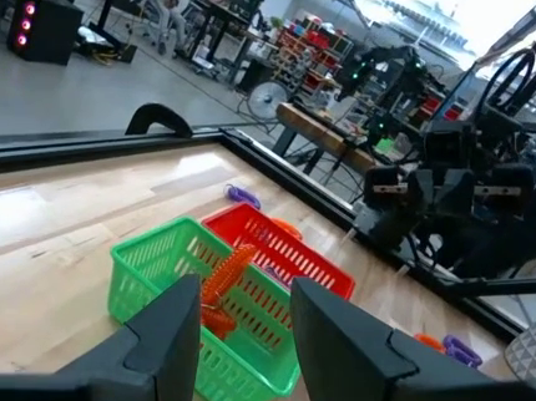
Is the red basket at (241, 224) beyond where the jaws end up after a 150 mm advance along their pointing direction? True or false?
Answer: True.
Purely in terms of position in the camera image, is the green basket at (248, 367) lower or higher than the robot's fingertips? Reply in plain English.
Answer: The green basket at (248, 367) is lower in the camera image.
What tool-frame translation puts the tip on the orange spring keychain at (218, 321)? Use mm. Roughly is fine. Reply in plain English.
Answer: You'd move 10 mm to the left, 128 mm down and 184 mm forward.
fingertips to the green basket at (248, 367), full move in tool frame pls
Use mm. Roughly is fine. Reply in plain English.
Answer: In the tool frame, the offset from the fingertips to the green basket at (248, 367) is 9 mm to the right, 112 mm down and 108 mm forward.
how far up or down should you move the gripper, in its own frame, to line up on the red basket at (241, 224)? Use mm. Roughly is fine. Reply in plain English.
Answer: In the gripper's frame, the vertical correction needed to align with the red basket at (241, 224) is 100 mm down.
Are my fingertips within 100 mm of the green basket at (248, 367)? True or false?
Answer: False.
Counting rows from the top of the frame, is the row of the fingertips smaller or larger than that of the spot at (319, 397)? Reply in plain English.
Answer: The row number is smaller for the fingertips.
